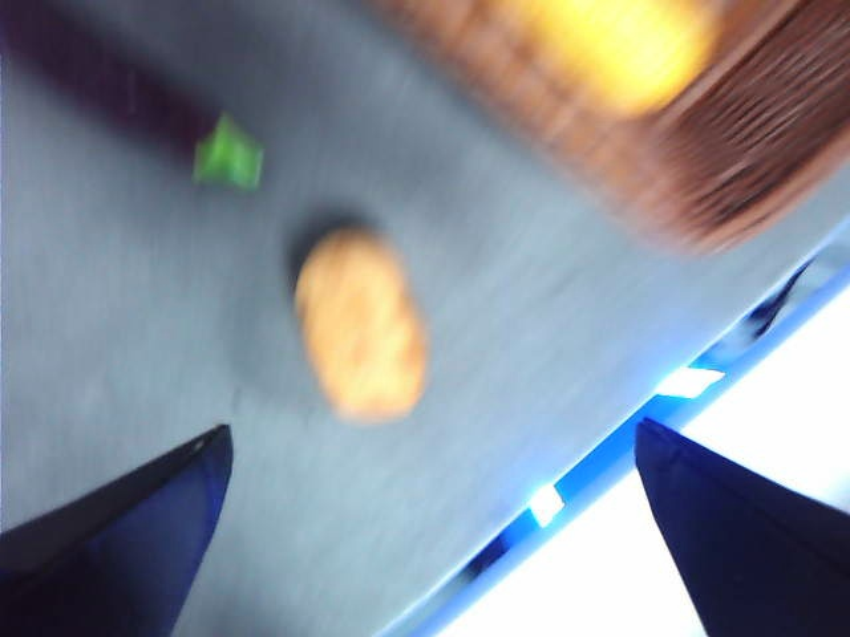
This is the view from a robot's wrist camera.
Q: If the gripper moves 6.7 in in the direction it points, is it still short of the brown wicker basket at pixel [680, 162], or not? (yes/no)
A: yes
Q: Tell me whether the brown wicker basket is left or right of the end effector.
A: right
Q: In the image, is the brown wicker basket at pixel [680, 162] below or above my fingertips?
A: above
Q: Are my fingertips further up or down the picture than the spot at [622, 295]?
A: down
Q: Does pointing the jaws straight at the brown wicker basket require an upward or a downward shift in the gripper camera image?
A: up
